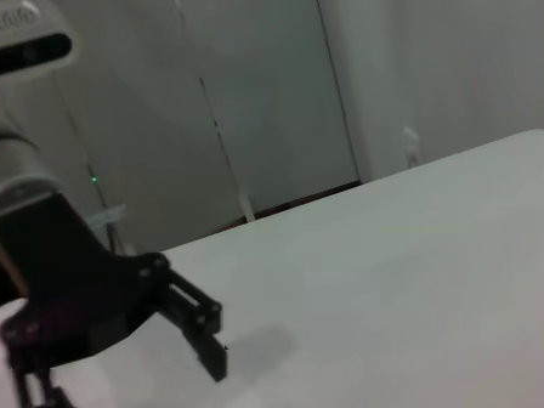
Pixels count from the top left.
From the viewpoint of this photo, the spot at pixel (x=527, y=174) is 2.3 feet away.
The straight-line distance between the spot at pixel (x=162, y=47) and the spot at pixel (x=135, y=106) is 0.5 feet.
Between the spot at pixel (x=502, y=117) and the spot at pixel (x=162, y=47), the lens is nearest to the spot at pixel (x=502, y=117).
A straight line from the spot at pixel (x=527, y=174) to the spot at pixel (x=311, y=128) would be 3.7 feet long.
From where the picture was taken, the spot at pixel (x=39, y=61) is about 1.3 feet away.
